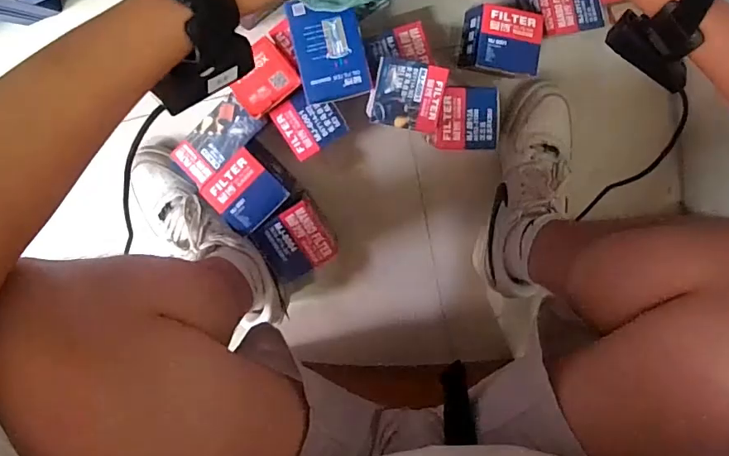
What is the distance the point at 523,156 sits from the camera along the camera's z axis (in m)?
0.615

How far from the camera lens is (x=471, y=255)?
2.362 ft

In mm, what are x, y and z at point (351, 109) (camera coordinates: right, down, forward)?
(-17, -157, 666)

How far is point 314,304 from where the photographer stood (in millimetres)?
723

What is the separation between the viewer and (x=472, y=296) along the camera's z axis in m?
0.746

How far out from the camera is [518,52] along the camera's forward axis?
0.552 metres

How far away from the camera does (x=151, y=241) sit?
0.608 metres

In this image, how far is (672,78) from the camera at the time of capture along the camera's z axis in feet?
1.034

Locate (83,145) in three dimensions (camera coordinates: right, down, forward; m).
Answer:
(-0.136, -0.036, 0.218)

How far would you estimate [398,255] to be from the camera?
0.713 metres

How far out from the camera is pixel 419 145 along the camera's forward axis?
2.213 feet
